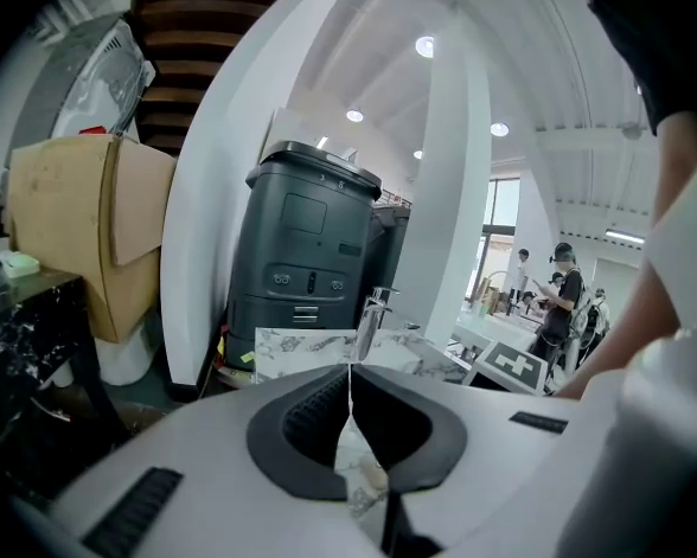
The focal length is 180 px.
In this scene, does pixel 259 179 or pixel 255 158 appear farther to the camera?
pixel 255 158

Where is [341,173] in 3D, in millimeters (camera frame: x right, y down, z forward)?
(-25, -401, 621)

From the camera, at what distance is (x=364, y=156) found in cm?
416.3

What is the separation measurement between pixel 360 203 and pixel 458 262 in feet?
1.489

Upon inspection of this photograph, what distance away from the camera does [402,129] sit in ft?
13.038

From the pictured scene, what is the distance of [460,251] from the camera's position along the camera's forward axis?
577mm

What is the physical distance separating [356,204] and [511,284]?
5349 mm

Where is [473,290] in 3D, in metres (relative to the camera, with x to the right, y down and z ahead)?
(3.889, 0.377, 4.922)

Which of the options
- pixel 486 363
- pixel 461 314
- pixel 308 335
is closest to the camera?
pixel 486 363

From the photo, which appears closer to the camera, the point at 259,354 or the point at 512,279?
the point at 259,354

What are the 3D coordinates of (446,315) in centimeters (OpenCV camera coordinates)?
(37.4, 14.1, 63.0)

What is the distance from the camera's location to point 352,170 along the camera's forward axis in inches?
23.75

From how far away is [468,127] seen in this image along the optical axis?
475 millimetres

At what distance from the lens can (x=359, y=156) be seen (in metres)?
4.141

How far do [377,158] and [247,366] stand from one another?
5257 millimetres

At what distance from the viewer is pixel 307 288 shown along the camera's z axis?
685 millimetres

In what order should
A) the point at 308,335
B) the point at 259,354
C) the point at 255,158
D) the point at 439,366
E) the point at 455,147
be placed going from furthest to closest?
the point at 255,158, the point at 455,147, the point at 439,366, the point at 308,335, the point at 259,354

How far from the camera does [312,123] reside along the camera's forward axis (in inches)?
140.76

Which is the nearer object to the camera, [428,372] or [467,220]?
[428,372]

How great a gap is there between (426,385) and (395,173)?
546.4 centimetres

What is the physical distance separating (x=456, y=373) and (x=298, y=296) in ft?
1.876

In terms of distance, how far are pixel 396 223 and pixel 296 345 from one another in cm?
88.8

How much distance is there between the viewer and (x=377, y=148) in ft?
13.669
